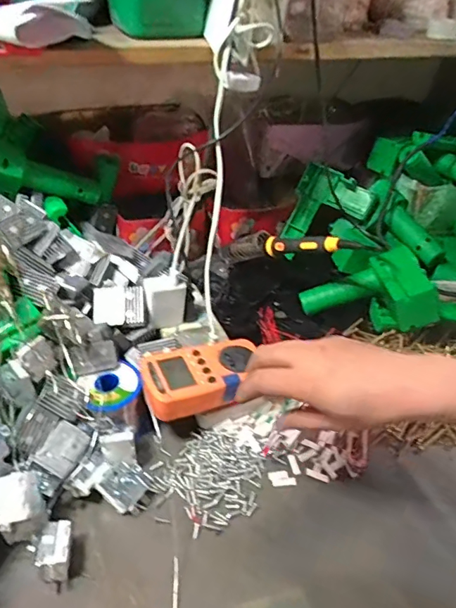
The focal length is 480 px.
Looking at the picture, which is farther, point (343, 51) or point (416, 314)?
point (343, 51)

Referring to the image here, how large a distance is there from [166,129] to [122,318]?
1.107ft

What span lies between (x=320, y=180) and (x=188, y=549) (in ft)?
1.923

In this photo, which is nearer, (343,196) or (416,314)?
(416,314)

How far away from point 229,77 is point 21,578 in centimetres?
52.3

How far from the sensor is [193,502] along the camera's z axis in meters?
0.439

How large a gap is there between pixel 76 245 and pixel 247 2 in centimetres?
32.1

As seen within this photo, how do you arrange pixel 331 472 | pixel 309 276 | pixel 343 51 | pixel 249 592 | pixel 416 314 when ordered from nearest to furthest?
pixel 249 592
pixel 331 472
pixel 416 314
pixel 343 51
pixel 309 276

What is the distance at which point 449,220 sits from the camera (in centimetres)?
80.6

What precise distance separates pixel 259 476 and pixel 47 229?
0.362 metres

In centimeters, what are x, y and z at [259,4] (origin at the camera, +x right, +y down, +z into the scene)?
(3.3, -32.1, 53.4)

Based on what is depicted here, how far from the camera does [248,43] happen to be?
0.518 m

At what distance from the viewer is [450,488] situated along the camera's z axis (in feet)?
1.565

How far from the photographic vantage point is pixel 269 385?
0.357 m

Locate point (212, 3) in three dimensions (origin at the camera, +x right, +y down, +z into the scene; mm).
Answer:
(-18, -328, 543)

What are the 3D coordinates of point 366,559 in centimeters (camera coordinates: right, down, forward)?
(12.1, 22.3, 41.0)

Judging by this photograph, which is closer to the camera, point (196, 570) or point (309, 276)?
point (196, 570)

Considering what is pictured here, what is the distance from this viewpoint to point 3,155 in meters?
0.571

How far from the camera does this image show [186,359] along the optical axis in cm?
49.6

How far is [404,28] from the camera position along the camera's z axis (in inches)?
27.27

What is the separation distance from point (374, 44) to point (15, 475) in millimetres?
646

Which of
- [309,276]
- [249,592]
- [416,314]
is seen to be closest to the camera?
[249,592]

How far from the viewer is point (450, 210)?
0.788 m
